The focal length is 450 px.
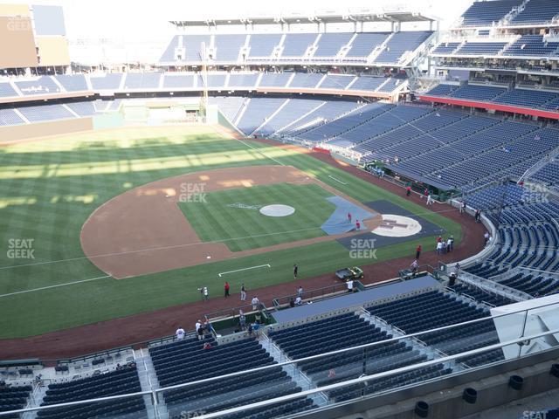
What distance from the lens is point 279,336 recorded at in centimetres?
1864

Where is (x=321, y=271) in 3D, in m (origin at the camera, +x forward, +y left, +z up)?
(27.09, -2.58, -3.80)

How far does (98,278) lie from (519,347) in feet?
79.5

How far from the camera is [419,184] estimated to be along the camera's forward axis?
41938 millimetres

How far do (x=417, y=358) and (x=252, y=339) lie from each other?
37.2 feet

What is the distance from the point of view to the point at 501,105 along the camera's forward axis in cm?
4850

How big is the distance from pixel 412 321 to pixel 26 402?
14.3 metres

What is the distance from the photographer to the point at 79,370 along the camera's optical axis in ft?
58.6

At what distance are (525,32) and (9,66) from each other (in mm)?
70150

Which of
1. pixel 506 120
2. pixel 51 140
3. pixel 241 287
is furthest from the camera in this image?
pixel 51 140

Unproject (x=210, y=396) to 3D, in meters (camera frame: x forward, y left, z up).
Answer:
(7.25, 1.13, -3.05)

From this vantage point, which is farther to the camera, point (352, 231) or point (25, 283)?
point (352, 231)

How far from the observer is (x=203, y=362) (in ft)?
54.3

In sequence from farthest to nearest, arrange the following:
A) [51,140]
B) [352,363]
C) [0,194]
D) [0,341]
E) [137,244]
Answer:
[51,140]
[0,194]
[137,244]
[0,341]
[352,363]

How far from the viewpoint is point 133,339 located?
68.0ft

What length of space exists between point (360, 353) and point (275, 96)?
247 feet

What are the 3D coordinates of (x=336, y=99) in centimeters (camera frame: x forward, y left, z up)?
(7306, -939, 1799)

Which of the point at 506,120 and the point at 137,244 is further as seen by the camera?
the point at 506,120

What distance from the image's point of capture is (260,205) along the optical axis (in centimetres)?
3769

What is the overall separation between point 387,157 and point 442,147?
586 cm

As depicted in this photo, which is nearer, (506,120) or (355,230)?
(355,230)

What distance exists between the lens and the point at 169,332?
2128 cm

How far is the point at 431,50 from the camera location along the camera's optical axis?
6162 cm
